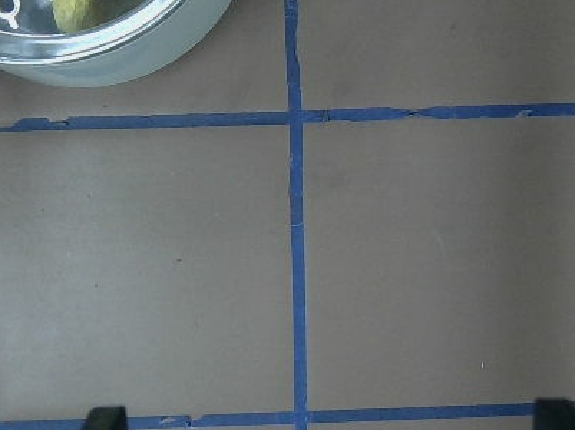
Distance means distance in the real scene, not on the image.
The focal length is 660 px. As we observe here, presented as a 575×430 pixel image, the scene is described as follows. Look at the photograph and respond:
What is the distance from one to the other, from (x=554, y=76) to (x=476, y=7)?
0.081m

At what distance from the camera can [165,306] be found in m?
0.528

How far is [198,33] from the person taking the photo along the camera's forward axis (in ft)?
1.458

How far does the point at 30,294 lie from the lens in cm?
52.4

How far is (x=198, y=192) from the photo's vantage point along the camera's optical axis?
1.695ft

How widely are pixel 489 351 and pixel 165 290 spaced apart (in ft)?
0.863

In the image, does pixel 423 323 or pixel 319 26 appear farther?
pixel 423 323

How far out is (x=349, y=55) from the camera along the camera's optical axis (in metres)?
0.506

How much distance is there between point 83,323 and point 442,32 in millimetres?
361

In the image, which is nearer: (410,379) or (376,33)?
(376,33)

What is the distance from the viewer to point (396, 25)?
19.85 inches

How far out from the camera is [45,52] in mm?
374

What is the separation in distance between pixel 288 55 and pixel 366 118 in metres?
0.077

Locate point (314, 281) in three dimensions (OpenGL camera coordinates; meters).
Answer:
(0.021, -0.052, -0.528)

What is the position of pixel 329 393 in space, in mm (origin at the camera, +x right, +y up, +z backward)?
(33, -142, -540)

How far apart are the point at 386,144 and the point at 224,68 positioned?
0.456 feet

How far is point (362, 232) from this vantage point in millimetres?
524

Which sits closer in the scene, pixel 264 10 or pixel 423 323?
pixel 264 10

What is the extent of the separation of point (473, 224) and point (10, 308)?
14.60 inches

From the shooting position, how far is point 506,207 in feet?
1.723

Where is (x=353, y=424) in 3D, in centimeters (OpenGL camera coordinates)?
(5.3, -16.8, -54.4)
